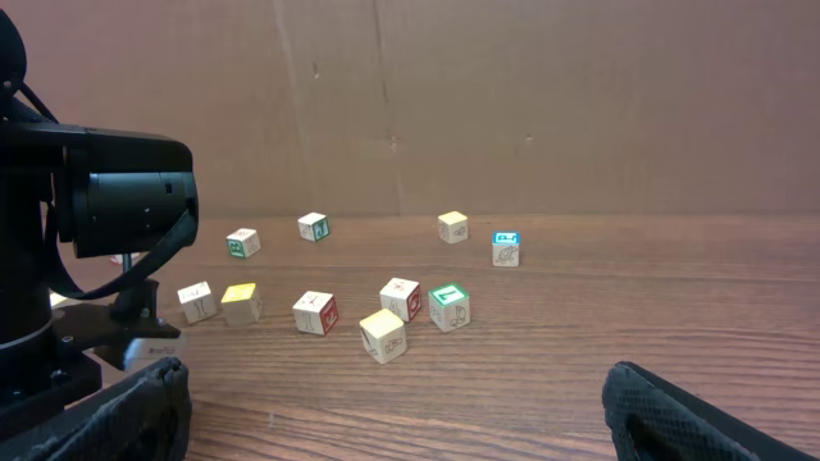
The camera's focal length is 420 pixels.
In screen terms, is the blue-faced cube located at <505, 238> up or down from the wooden cube located at <382, 325>? Return JSON. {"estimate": "up"}
If we want the gripper closer to the blue-faced cube located at <505, 238>, do we nudge it right or left? Return JSON. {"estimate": "right"}
Looking at this photo, which direction (right or left) should the gripper shift to avoid the pale cube located at <314, 307>? Return JSON. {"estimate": "right"}
If the goal is to move the gripper toward the wooden cube located at <382, 325>, is the correct sideways direction left or right? Return JSON. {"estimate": "left"}
Is the gripper's fingertip position short of the blue-faced cube located at <505, 238> after moving 200 millimeters forward? Return JSON. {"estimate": true}
